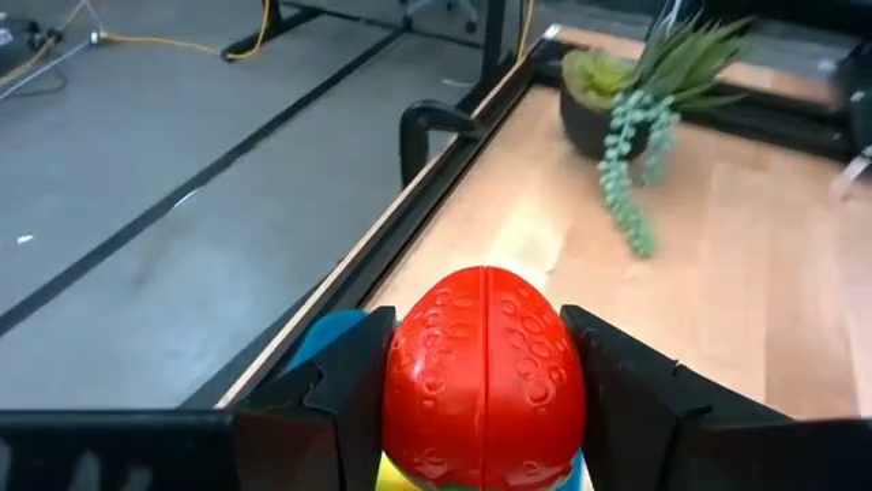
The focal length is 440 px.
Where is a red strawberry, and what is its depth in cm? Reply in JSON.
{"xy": [485, 375], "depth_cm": 7.5}
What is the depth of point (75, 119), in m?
1.970
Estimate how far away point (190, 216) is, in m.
1.562
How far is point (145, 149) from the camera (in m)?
1.828
